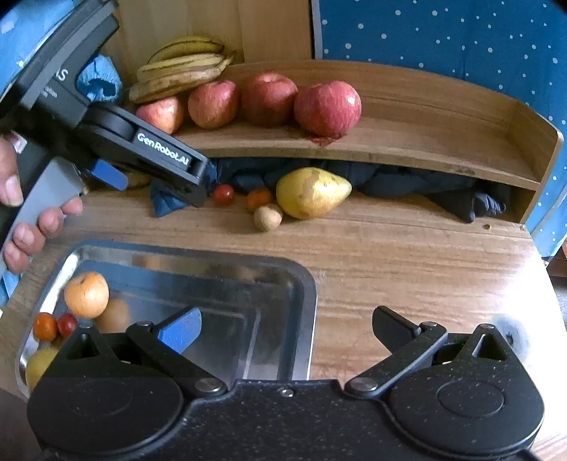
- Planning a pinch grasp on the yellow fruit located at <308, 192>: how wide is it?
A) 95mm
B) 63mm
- B
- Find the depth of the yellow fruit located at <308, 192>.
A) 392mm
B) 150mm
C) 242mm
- C
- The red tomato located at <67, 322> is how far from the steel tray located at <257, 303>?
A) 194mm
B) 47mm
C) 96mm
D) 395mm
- A
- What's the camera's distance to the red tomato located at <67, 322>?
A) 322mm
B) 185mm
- B
